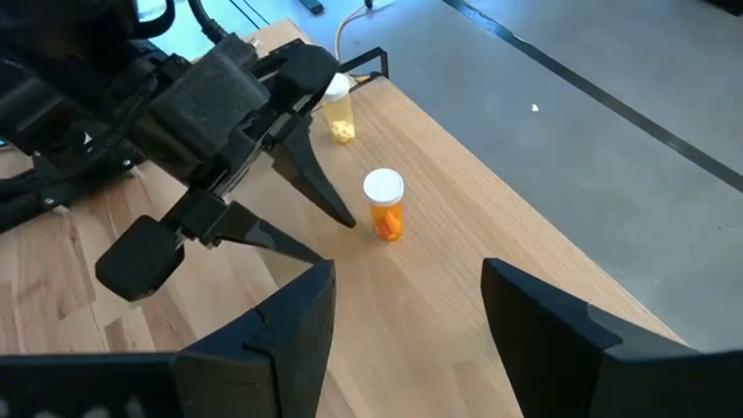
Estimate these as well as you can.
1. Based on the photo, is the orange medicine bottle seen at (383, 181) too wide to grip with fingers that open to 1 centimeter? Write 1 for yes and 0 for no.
1
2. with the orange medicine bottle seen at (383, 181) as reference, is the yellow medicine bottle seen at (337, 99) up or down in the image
up
